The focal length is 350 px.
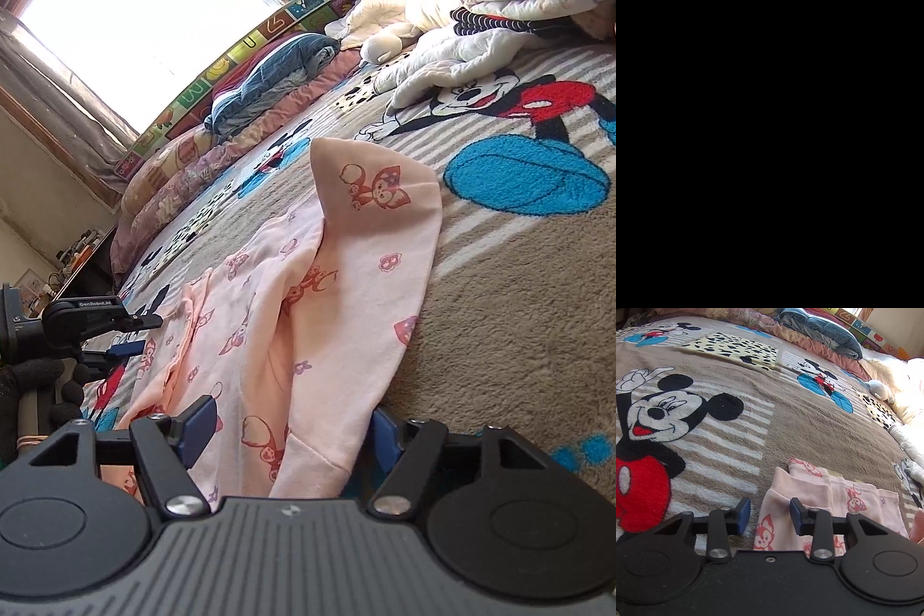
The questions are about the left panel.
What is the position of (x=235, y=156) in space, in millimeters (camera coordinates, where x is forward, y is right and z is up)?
(1145, -250, 533)

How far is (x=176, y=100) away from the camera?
1408mm

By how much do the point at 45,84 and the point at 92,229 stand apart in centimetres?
98.6

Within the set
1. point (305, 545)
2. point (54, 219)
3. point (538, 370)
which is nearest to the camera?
point (305, 545)

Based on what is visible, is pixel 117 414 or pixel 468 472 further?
pixel 117 414

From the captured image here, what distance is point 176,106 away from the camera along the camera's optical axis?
1.432m

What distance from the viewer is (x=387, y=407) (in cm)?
13.9

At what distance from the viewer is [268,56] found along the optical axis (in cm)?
105.0

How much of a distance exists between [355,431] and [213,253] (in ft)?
1.287

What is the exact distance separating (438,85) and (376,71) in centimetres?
46.4

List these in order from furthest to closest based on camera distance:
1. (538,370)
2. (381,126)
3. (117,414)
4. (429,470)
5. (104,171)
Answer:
1. (104,171)
2. (381,126)
3. (117,414)
4. (538,370)
5. (429,470)

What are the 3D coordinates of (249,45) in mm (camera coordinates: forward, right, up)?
(1269, -246, 1200)

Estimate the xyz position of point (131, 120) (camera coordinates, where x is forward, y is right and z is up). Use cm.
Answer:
(149.0, -90.3, 99.4)

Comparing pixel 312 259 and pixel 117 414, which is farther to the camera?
pixel 117 414

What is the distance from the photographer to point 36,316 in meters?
1.626

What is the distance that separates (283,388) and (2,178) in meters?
2.603

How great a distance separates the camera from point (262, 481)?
152 millimetres

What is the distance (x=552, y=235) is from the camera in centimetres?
13.0

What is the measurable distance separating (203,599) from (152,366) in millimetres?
347

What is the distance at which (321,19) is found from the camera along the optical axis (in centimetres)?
119.4

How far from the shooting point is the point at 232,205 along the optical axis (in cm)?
65.1

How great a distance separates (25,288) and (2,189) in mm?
741

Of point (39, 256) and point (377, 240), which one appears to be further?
point (39, 256)
